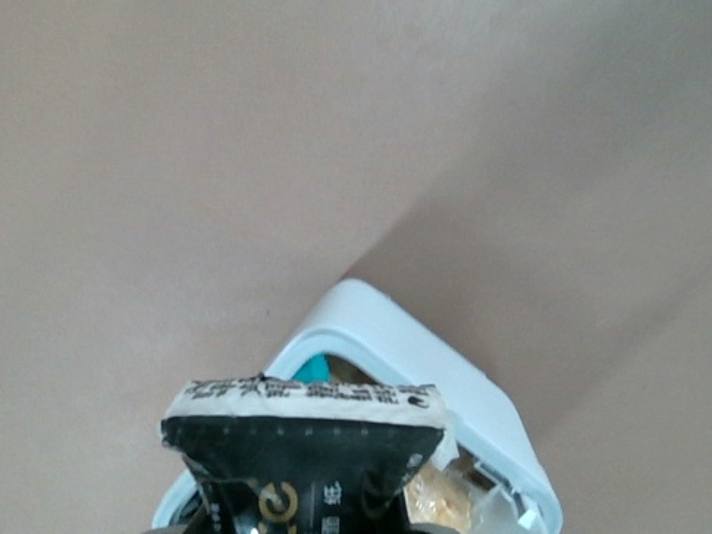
**Question:** How far does the camera sit from pixel (347, 499)?
Options: 25 millimetres | 52 millimetres | 110 millimetres | 234 millimetres
**Answer:** 110 millimetres

**Question:** How far does the camera sit from pixel (711, 313)?
Options: 231 millimetres | 157 millimetres | 339 millimetres
**Answer:** 339 millimetres

**Question:** How far does the camera sit from pixel (539, 59)?
Options: 147 millimetres | 319 millimetres | 68 millimetres
**Answer:** 319 millimetres

**Question:** How far does the camera sit from pixel (52, 418)?
Options: 1032 millimetres | 1653 millimetres | 644 millimetres | 402 millimetres
**Answer:** 402 millimetres

**Question:** How far does the camera sit from pixel (287, 437)?
Options: 66 millimetres | 41 millimetres | 167 millimetres | 105 millimetres
**Answer:** 105 millimetres

**Question:** How far does the camera sit from pixel (457, 189)?
Options: 338 millimetres | 508 millimetres
**Answer:** 338 millimetres

**Question:** Estimate the distance from the camera to pixel (395, 363).
Options: 509 millimetres | 123 millimetres | 250 millimetres | 60 millimetres
**Answer:** 250 millimetres

**Question:** Between pixel (347, 499) and pixel (395, 363), how far is it?
Options: 141 millimetres | 292 millimetres
**Answer:** 141 millimetres

